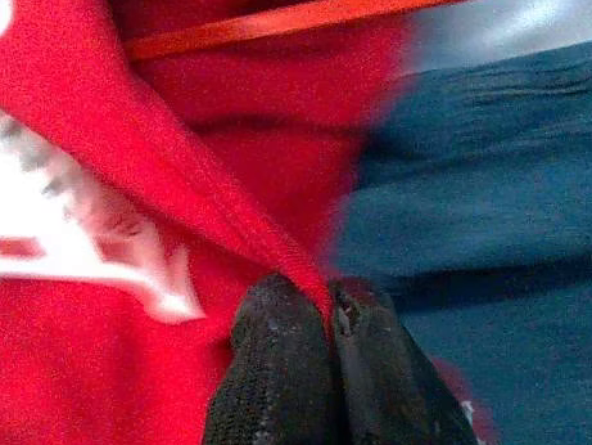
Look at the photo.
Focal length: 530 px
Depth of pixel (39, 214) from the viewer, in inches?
7.2 in from the camera.
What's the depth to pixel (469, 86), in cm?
Its depth is about 20.2 cm.
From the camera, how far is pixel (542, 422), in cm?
The depth is 17.6 cm.
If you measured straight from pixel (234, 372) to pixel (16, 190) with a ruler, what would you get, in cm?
It comes to 15.1 cm.
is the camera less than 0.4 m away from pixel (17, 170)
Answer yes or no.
Yes.
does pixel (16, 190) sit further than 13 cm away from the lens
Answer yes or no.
Yes.
